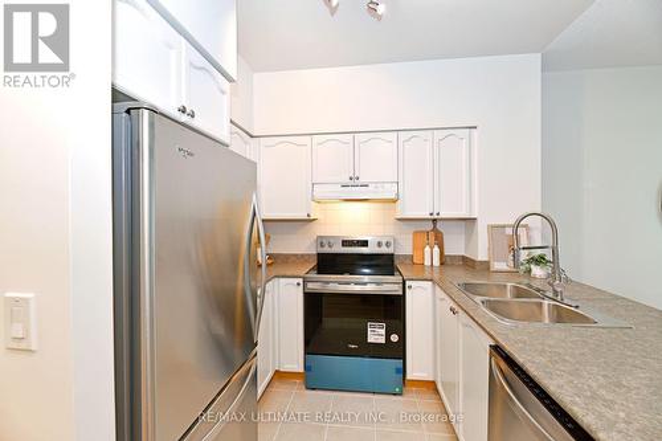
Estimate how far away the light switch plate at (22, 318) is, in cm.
67.5
